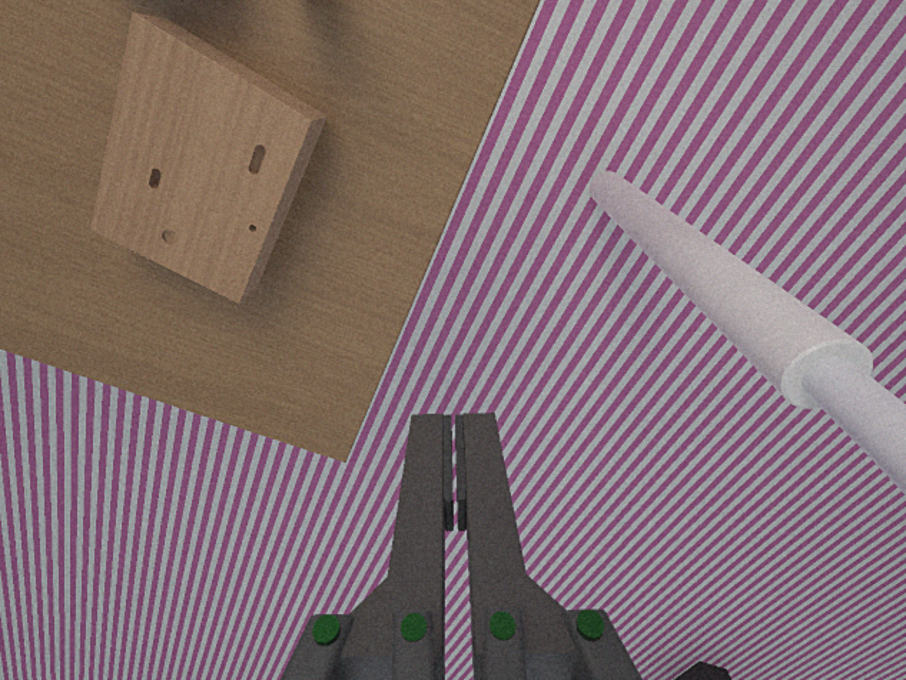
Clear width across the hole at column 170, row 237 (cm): 1.5
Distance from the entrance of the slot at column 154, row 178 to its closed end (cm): 0.9
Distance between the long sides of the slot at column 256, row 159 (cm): 0.9
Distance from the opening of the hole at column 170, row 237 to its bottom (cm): 0.4
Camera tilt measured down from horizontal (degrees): 60
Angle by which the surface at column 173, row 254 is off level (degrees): 0
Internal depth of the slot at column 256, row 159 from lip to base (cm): 0.7
